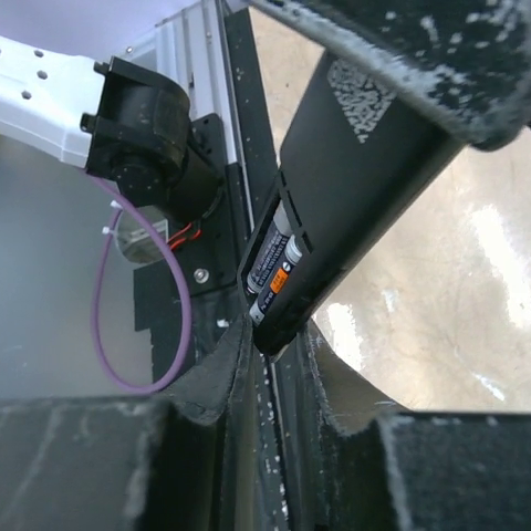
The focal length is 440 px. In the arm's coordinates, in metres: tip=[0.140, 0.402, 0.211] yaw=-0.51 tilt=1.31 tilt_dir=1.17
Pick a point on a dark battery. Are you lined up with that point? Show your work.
Dark battery: pixel (291, 257)
Going straight down, the gripper lands at: (277, 324)
Gap right in the picture: about 0.020 m
Gap up in the picture: about 0.005 m
Picture right, in the arm's axes = (cos(yaw), sin(yaw)) = (cos(-0.51), sin(-0.51)) = (0.873, -0.488)
Picture up, in the arm's axes = (-sin(yaw), cos(yaw)) = (0.488, 0.873)
Move = gap right * picture right + gap up * picture up = 0.020 * (0.873, -0.488) + 0.005 * (0.488, 0.873) = (0.020, -0.005) m
Goal = tip + move = (0.140, 0.402) + (0.020, -0.005) = (0.160, 0.397) m
Length of the move = sqrt(0.020^2 + (-0.005)^2) = 0.021 m
Lined up (within 0.02 m)? 0.021 >= 0.02, so no
